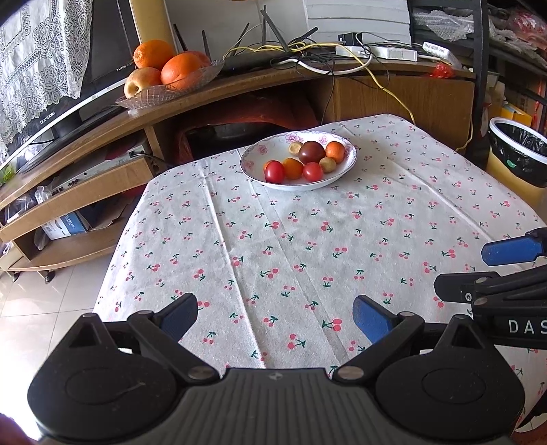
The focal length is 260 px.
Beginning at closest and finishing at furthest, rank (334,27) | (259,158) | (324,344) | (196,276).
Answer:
1. (324,344)
2. (196,276)
3. (259,158)
4. (334,27)

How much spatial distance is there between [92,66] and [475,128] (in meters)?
1.130

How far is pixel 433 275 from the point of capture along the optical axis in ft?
0.718

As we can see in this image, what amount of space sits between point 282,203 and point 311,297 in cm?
15.0

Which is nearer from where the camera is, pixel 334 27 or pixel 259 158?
pixel 259 158

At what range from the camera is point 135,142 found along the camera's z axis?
1.524ft

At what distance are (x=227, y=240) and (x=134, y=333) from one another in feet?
0.754

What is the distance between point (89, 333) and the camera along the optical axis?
7.1 centimetres

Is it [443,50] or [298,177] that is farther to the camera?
[443,50]

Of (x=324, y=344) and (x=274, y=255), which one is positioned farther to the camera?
(x=274, y=255)

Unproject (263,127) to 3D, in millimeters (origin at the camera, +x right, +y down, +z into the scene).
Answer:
(-27, -251, 548)

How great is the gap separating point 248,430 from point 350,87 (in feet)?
1.861

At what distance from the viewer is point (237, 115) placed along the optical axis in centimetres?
50.8

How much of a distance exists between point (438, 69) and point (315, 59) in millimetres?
304

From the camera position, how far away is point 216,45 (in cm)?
60.5

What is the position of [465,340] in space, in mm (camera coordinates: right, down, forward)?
(69, 37, 67)

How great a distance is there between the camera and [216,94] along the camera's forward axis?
405 mm

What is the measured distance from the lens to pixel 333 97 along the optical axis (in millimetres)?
487

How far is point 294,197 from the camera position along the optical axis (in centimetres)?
34.5

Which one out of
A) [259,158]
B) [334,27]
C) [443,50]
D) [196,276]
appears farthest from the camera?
[334,27]

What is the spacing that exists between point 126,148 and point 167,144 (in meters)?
0.093

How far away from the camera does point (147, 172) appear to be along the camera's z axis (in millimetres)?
443

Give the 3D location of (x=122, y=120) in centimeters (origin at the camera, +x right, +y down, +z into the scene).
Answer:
(-31.4, -24.0, 41.8)
